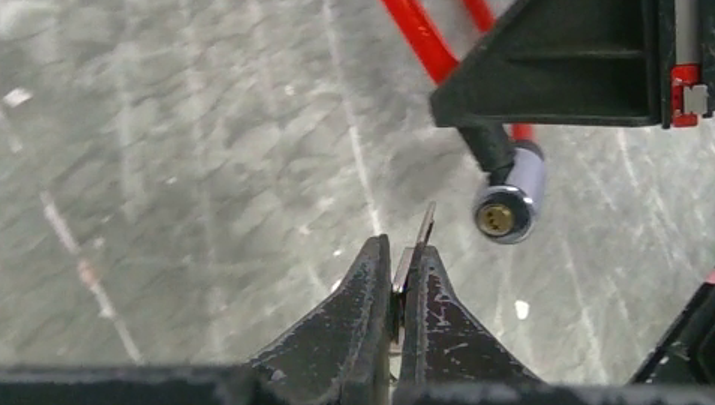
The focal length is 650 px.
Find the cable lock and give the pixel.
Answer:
(507, 198)

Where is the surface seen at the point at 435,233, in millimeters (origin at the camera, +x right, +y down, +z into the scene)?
(39, 15, 322)

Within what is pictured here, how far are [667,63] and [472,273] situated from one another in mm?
164

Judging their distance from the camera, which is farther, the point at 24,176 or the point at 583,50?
the point at 24,176

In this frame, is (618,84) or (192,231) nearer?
(618,84)

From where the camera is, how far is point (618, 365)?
355mm

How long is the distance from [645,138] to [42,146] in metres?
0.382

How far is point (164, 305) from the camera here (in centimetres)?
24.7

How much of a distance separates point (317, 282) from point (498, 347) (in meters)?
0.197

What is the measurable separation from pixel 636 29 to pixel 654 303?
246 mm

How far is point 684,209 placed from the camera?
444mm

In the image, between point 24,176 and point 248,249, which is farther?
point 248,249

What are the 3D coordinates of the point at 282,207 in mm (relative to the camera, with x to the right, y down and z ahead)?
(-31, 2, 284)

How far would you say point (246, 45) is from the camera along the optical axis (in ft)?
1.000

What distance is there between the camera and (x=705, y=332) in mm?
397

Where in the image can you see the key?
[424,234]

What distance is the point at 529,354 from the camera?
0.325m

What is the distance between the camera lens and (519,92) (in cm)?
22.4

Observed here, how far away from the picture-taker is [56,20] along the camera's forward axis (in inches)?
10.41
